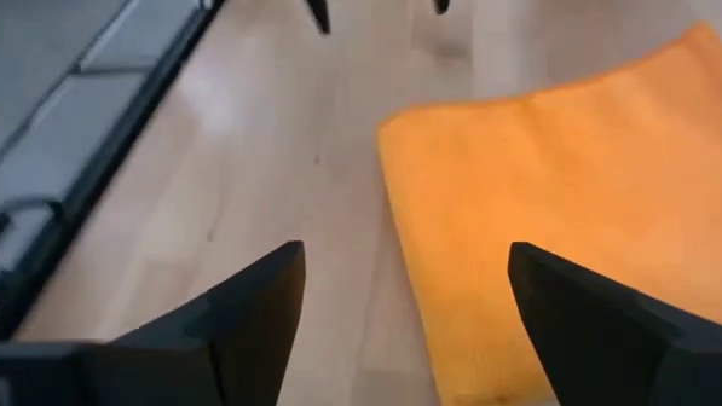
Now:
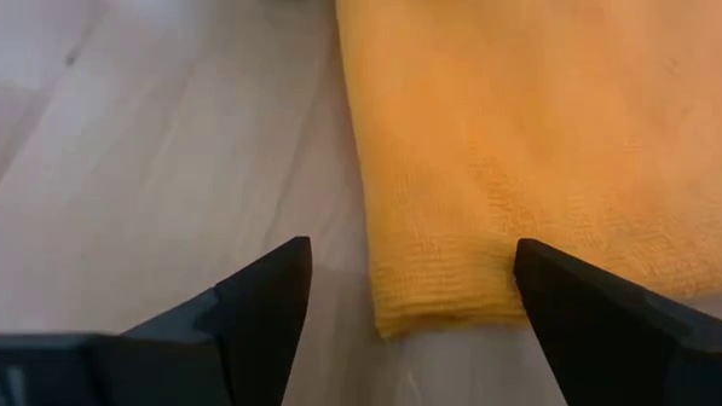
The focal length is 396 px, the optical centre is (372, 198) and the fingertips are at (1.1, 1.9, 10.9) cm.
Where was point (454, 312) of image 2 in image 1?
[498, 397]
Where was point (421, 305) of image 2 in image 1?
[473, 395]
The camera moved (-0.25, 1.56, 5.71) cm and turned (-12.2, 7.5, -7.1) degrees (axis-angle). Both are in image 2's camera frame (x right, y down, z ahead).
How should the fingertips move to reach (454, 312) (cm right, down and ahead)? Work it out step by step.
In image 1: (498, 397)
Lens distortion: small
With the camera's turn undone = (498, 397) rotated by (12.2, -7.5, 7.1) degrees = (418, 306)
Parallax in x = 418 − 454 = -36 px
Pixels from centre = 418 − 372 = 46 px
Depth = (focal length × move right − pixels from centre × move ahead) / parallax = (396 × (-0.25) − 46 × 5.71) / (-36) = (-99 − 262.66) / (-36) = -361.66 / (-36) = 10.0 cm
Right of the camera = (x − centre x) × depth / focal length = (454 − 372) × 10.0 / 396 = 2.1 cm
Down from the camera = (y − centre y) × depth / focal length = (312 − 198) × 10.0 / 396 = 2.9 cm
From the fingertips = (right, down, depth) − fingertips = (2.1, 2.9, 10.0) − (1.1, 1.9, 10.9) = (1.0, 1.0, -0.9) cm
Would the fingertips close on that exact spot? yes
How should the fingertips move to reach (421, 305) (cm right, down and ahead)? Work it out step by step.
In image 1: (473, 395)
Lens distortion: small
With the camera's turn undone = (473, 395) rotated by (12.2, -7.5, 7.1) degrees = (396, 303)
Parallax in x = 396 − 421 = -25 px
Pixels from centre = 396 − 372 = 24 px
Depth = (focal length × move right − pixels from centre × move ahead) / parallax = (396 × (-0.25) − 24 × 5.71) / (-25) = (-99 − 137.04) / (-25) = -236.04 / (-25) = 9.4 cm
Right of the camera = (x − centre x) × depth / focal length = (421 − 372) × 9.4 / 396 = 1.2 cm
Down from the camera = (y − centre y) × depth / focal length = (305 − 198) × 9.4 / 396 = 2.5 cm
From the fingertips = (right, down, depth) − fingertips = (1.2, 2.5, 9.4) − (1.1, 1.9, 10.9) = (0.1, 0.6, -1.5) cm
Would the fingertips close on that exact spot? yes
